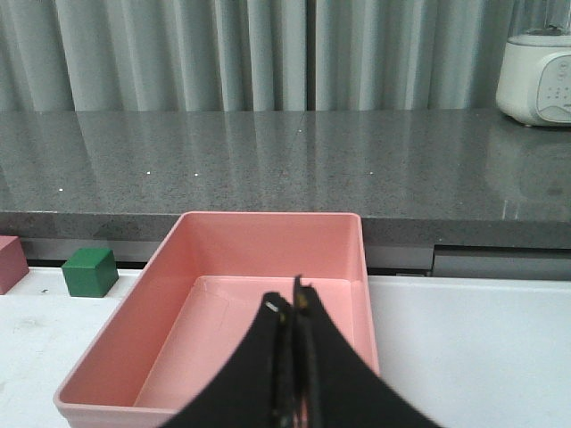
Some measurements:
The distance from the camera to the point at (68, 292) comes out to 61.7 cm.
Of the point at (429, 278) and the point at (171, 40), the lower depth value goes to the point at (429, 278).
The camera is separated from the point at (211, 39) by 117.3 cm.
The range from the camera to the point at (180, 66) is 117.9 cm.
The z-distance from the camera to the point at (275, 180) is 72.3 cm.
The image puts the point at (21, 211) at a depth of 64.1 cm.
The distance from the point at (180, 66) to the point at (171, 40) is 7.2 cm.
